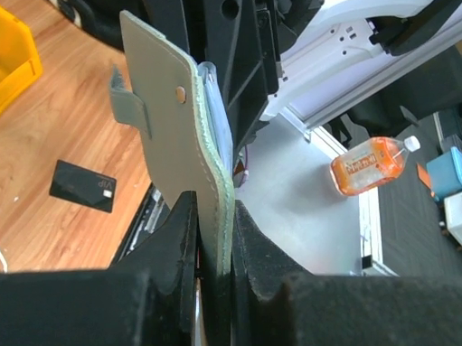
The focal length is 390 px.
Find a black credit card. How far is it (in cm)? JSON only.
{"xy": [80, 185], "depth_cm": 51.2}
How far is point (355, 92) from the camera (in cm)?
88.8
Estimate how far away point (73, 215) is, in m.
0.49
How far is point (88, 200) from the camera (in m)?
0.51
